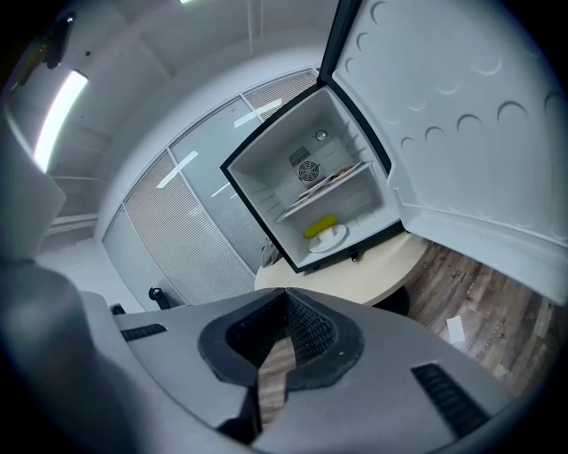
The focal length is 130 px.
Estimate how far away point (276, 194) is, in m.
0.584
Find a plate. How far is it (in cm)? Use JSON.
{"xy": [330, 237], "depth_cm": 46.7}
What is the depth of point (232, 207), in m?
1.419
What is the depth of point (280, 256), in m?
0.755
